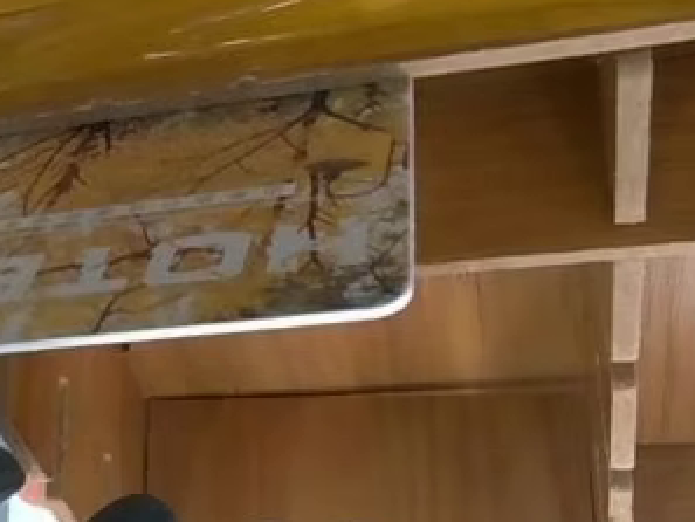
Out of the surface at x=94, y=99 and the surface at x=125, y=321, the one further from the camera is the surface at x=94, y=99.
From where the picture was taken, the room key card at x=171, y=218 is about 10.0 cm away.
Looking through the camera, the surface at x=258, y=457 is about 23.3 cm away.
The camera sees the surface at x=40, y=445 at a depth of 18.5 cm.
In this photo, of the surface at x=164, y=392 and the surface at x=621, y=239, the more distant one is the surface at x=164, y=392.
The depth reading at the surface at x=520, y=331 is 22.1 cm.
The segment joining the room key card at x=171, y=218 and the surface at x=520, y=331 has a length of 13.3 cm.
